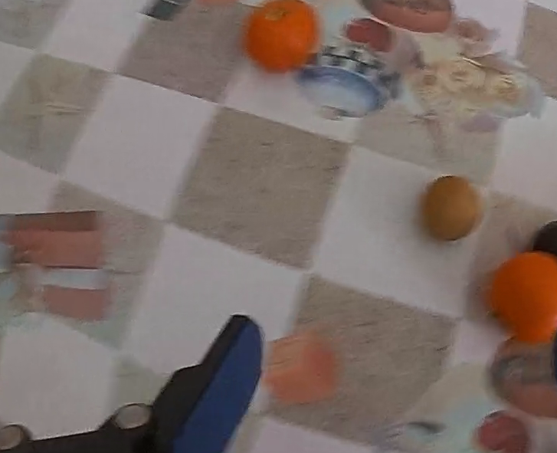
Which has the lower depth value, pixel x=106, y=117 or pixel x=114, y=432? pixel x=114, y=432
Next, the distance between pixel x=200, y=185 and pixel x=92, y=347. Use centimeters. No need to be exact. roughly 9 centimeters
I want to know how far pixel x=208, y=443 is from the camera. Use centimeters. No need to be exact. roughly 8 centimeters
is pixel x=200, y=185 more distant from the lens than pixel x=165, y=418 yes
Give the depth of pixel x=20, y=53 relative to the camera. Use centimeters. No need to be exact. roughly 25 centimeters
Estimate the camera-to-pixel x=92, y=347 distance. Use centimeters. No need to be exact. roughly 20 centimeters
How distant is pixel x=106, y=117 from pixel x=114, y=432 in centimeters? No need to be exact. roughly 19 centimeters
